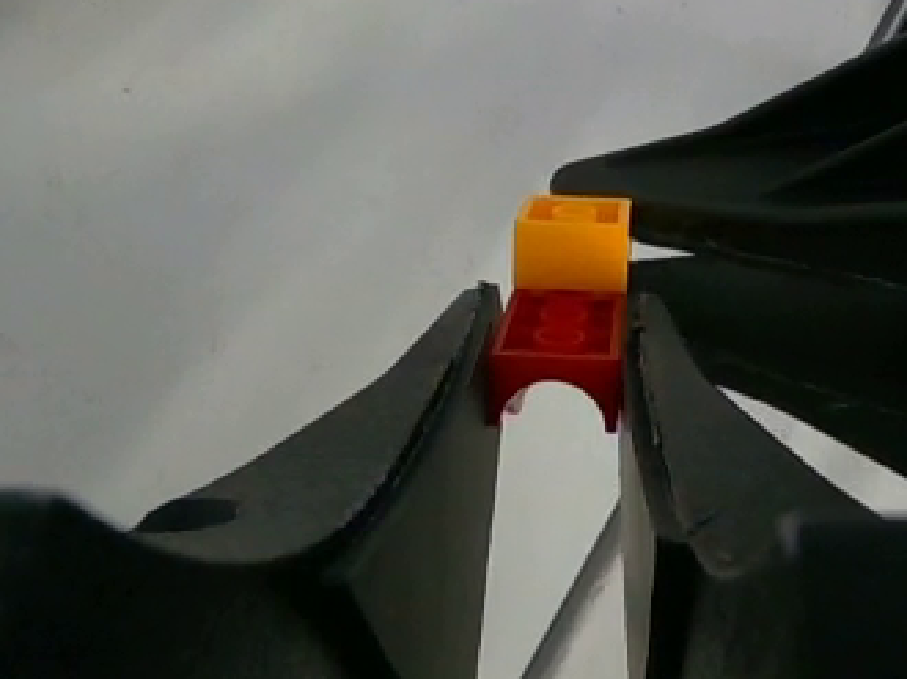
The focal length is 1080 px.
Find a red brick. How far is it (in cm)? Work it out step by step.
Pixel: (556, 339)
Endpoints: (490, 356), (621, 362)
Span in pixels = sqrt((621 - 490)^2 + (362 - 356)^2) = 131 px
Physical span ≈ 1.5 cm
Distance from the camera = focal length * physical span / span in pixels = 1080 * 1.5 / 131 = 12.4 cm
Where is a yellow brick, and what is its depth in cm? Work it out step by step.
Pixel: (573, 246)
Endpoints: (515, 244), (628, 244)
Span in pixels = 628 - 515 = 113 px
Physical span ≈ 1.6 cm
Distance from the camera = focal length * physical span / span in pixels = 1080 * 1.6 / 113 = 15.3 cm
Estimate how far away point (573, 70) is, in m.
0.363
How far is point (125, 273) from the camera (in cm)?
23.2
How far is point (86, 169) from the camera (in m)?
0.221
